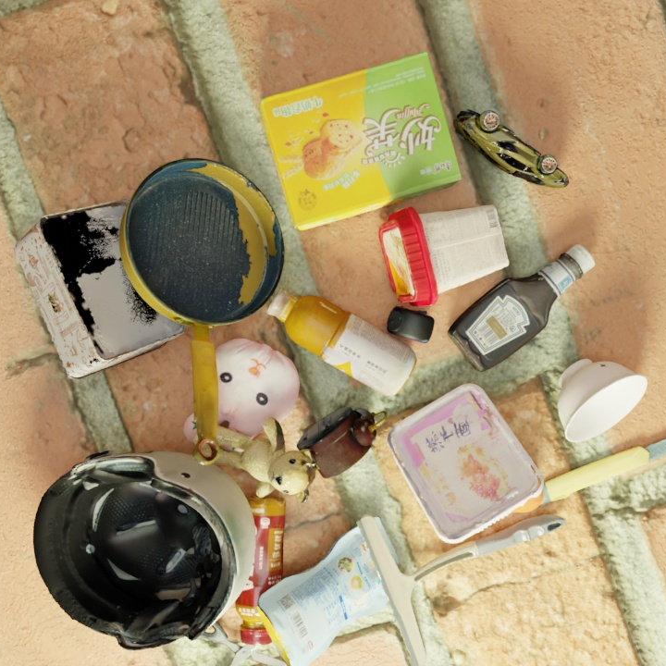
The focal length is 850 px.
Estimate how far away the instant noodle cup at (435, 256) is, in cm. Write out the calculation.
Endpoints: (383, 258), (508, 258)
Physical size ≈ 14.9 cm
Size in pixels = 508 - 383 = 125 px
Distance from the camera = focal length · physical size / size in pixels = 850 · 14.9 / 125 = 101.3 cm
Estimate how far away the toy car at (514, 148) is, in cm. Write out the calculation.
Endpoints: (461, 111), (559, 187)
Physical size ≈ 15.0 cm
Size in pixels = √((559 - 461)² + (187 - 111)²) = 124 px
Distance from the camera = focal length · physical size / size in pixels = 850 · 15.0 / 124 = 102.8 cm
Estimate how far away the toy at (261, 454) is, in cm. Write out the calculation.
Endpoints: (218, 426), (308, 489)
Physical size ≈ 13.1 cm
Size in pixels = √((308 - 218)² + (489 - 426)²) = 110 px
Distance from the camera = focal length · physical size / size in pixels = 850 · 13.1 / 110 = 101.2 cm
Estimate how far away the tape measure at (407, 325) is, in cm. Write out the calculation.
Endpoints: (387, 318), (433, 330)
Physical size ≈ 5.8 cm
Size in pixels = √((433 - 387)² + (330 - 318)²) = 48 px
Distance from the camera = focal length · physical size / size in pixels = 850 · 5.8 / 48 = 102.7 cm
